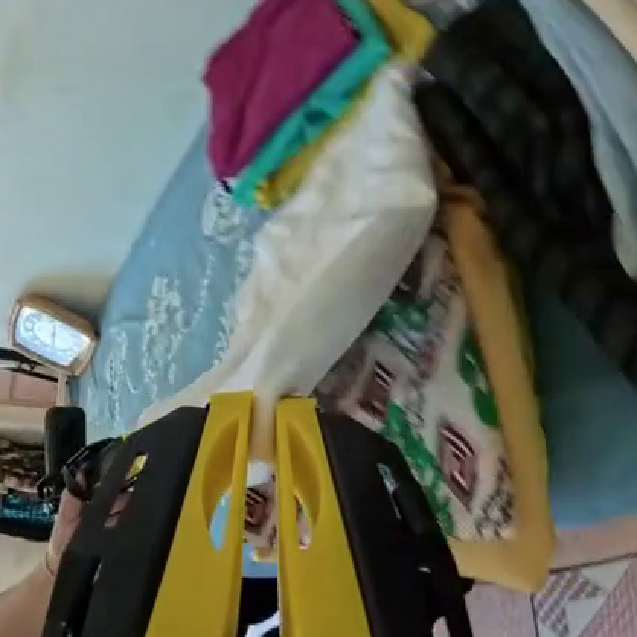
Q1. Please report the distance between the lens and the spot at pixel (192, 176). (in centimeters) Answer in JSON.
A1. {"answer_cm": 108.2}

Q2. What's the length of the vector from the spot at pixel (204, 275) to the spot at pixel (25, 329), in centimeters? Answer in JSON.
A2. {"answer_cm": 125.7}

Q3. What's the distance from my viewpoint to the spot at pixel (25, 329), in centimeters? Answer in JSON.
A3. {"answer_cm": 160.1}

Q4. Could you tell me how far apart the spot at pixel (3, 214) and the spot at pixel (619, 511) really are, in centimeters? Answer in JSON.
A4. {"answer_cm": 162.9}

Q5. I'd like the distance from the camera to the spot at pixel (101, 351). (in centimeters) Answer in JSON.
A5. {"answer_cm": 157.8}

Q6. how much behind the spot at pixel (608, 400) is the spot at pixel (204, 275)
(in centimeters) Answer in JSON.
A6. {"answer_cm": 63.2}

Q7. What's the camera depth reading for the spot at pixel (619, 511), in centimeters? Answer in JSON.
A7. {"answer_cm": 26.9}

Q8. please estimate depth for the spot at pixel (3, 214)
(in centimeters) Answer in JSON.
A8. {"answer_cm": 116.1}

